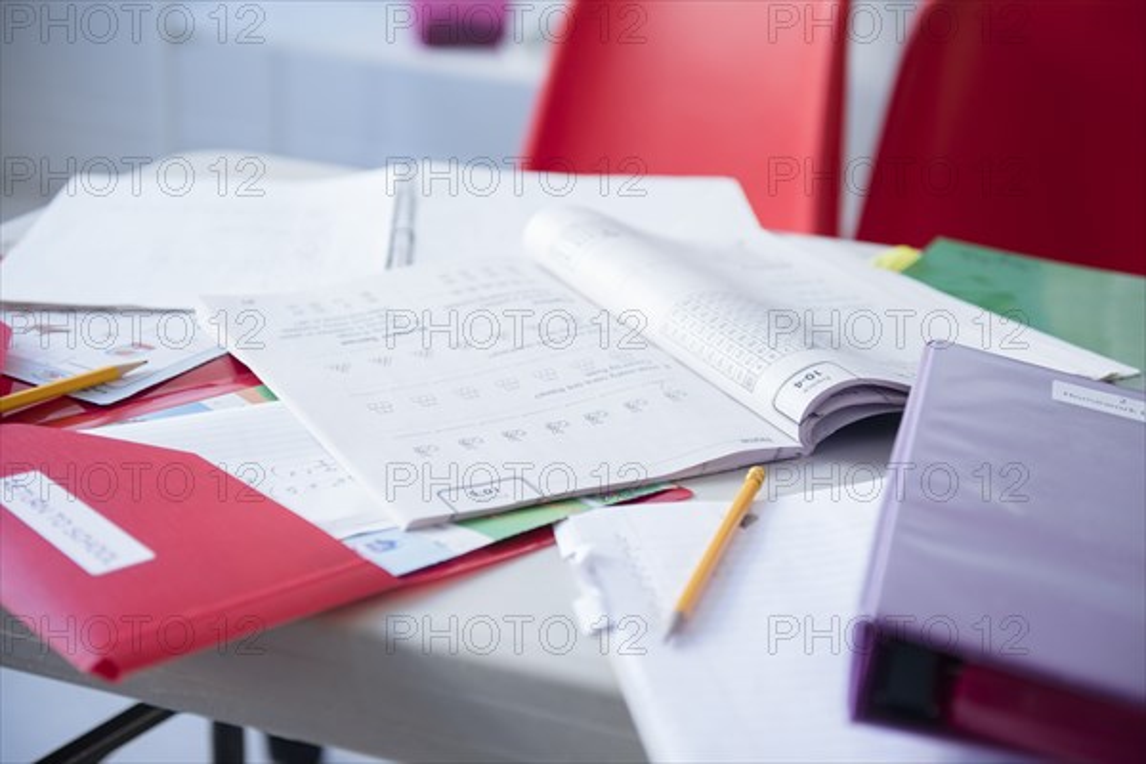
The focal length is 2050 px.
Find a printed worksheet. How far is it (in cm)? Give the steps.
Position in the image: (482, 386)
Edges: (201, 318), (797, 444)
Apparent size = √((797 - 201)² + (444 - 318)²) = 609 px
True size ≈ 27.5 cm
Depth = focal length × true size / apparent size = 2050 × 27.5 / 609 = 92.6 cm
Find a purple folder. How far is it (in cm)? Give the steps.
Position in the image: (1009, 558)
Edges: (1005, 742), (1017, 363)
Apparent size = √((1017 - 1005)² + (742 - 363)²) = 379 px
True size ≈ 13.5 cm
Depth = focal length × true size / apparent size = 2050 × 13.5 / 379 = 73.0 cm
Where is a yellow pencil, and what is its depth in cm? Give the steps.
Position in the image: (715, 551)
Edges: (665, 638), (761, 466)
Apparent size = √((761 - 665)² + (638 - 466)²) = 197 px
True size ≈ 7.6 cm
Depth = focal length × true size / apparent size = 2050 × 7.6 / 197 = 79.1 cm
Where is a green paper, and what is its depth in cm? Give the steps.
Position in the image: (1045, 297)
Edges: (923, 256), (1145, 329)
Apparent size = √((1145 - 923)² + (329 - 256)²) = 234 px
True size ≈ 12.9 cm
Depth = focal length × true size / apparent size = 2050 × 12.9 / 234 = 113.0 cm
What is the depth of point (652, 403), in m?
0.928
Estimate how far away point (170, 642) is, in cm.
71.6
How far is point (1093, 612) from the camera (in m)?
0.705
